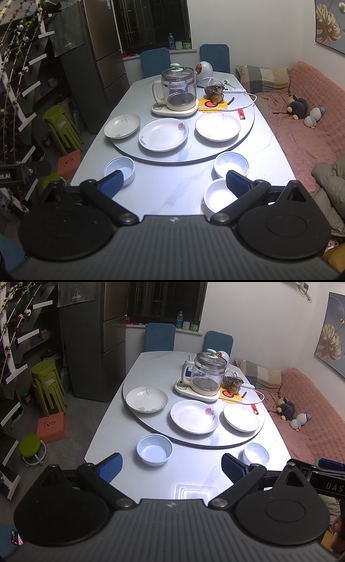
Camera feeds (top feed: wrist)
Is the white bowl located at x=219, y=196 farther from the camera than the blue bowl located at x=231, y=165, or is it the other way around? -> the blue bowl
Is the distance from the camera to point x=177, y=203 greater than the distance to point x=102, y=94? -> no
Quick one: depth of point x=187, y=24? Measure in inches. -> roughly 64 in
